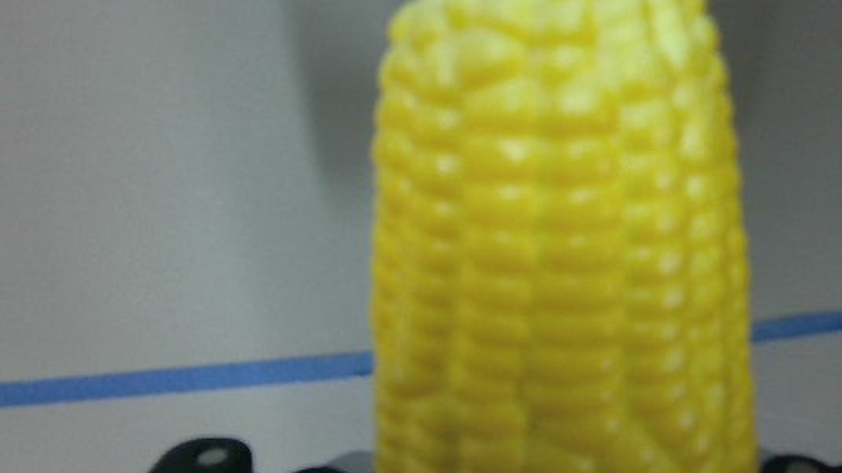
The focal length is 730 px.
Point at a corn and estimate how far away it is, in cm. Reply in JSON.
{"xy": [563, 319], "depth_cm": 9.3}
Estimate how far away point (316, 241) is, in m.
0.205
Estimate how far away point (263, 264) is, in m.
0.208
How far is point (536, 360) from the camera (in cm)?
9.4
